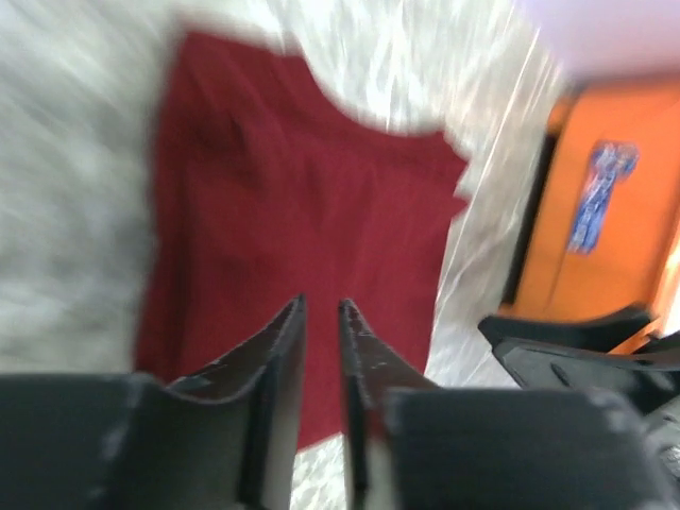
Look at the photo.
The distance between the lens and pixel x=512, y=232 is 516 millimetres.
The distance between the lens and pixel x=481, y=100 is 377 millimetres.
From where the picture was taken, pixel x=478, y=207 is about 427 millimetres away.
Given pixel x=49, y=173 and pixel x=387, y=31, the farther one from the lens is pixel x=387, y=31.
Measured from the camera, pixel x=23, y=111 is 143 millimetres away.
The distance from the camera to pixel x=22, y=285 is 156 millimetres.
